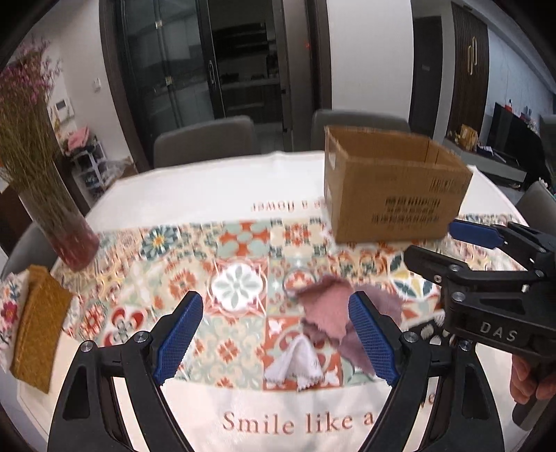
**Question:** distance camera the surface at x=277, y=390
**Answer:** 7.8in

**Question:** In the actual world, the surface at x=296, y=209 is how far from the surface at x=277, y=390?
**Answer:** 12.6in

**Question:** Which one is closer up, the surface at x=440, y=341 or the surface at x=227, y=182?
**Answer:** the surface at x=440, y=341

